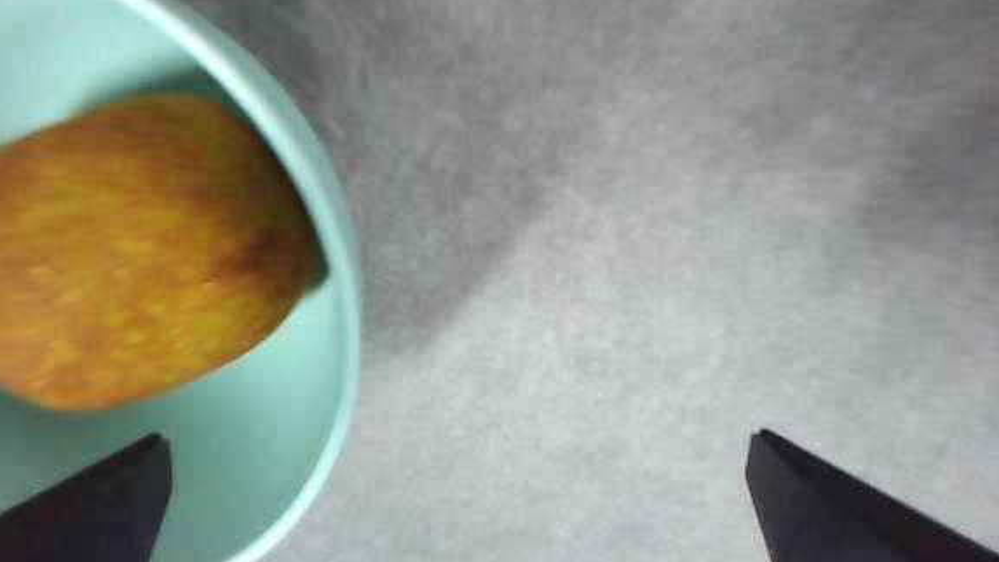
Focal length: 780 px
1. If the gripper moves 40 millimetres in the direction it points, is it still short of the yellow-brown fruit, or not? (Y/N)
N
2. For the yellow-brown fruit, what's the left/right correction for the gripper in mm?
Left 59 millimetres
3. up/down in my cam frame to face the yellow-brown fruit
Up
